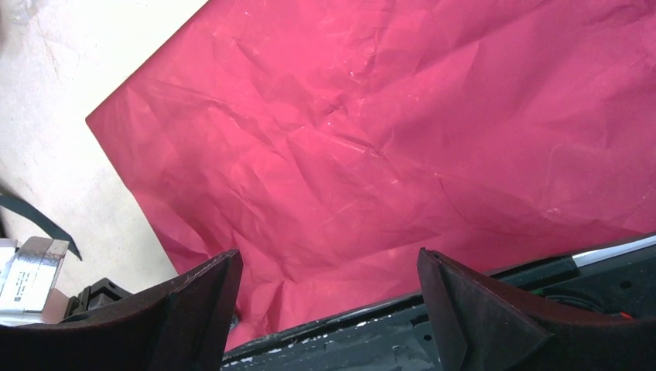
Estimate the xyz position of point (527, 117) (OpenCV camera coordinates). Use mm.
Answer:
(118, -44, 203)

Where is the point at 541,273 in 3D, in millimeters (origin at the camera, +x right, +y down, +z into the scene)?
(144, 59, 231)

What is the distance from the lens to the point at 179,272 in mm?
344

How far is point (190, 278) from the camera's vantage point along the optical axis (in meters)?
0.103

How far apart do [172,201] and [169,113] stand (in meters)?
0.083

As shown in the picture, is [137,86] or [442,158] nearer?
[442,158]

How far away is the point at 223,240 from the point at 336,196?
124 millimetres

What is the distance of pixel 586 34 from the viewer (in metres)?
0.181

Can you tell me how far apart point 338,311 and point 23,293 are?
0.736ft

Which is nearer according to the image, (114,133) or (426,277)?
(426,277)

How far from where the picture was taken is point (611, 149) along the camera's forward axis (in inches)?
7.72

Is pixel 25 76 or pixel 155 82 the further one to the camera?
pixel 25 76

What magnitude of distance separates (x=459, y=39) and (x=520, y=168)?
0.090 meters

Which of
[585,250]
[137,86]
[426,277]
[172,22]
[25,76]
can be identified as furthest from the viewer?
[25,76]

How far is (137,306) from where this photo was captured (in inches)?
3.16

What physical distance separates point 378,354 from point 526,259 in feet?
0.504

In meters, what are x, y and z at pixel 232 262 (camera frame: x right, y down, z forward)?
(-0.040, 0.029, 0.133)

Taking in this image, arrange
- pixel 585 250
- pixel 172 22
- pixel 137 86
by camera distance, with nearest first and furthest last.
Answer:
1. pixel 585 250
2. pixel 172 22
3. pixel 137 86

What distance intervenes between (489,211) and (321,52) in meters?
0.157

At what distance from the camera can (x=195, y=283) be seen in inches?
4.04

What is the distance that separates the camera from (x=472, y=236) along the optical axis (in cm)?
23.8

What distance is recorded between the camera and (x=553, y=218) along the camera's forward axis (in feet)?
0.716

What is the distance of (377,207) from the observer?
0.254m
